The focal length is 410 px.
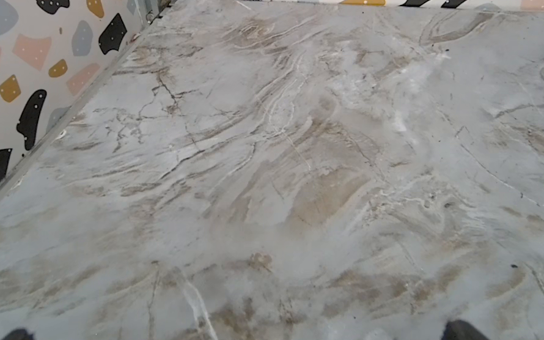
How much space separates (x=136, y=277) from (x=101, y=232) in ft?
0.135

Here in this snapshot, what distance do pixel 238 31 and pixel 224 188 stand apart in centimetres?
20.4

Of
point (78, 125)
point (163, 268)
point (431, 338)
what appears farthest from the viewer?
point (78, 125)

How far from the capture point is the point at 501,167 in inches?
10.83

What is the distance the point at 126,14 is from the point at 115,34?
3.4 cm

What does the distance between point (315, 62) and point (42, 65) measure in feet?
0.849

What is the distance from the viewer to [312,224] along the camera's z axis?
25.1 cm

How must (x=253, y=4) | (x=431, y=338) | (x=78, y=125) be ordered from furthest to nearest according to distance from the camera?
1. (x=253, y=4)
2. (x=78, y=125)
3. (x=431, y=338)

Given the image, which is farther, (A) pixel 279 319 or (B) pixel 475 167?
(B) pixel 475 167

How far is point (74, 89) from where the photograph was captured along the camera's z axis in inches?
16.39

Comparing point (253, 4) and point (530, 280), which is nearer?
point (530, 280)

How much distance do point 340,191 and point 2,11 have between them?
307 mm

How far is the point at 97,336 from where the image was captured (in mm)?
210

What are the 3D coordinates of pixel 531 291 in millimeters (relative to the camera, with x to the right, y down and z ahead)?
(125, 53, 221)

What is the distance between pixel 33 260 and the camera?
23.9cm

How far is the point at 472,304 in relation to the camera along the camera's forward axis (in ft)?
0.712

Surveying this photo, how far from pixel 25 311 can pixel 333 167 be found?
0.196 meters

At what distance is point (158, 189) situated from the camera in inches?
10.75

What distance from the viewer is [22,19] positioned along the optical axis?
0.339 m

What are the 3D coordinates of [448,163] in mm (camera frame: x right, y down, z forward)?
(112, -6, 279)

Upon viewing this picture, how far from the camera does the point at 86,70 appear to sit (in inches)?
16.93

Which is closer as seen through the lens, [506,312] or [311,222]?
[506,312]

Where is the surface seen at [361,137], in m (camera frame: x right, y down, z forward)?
(0.062, -0.023, 0.298)
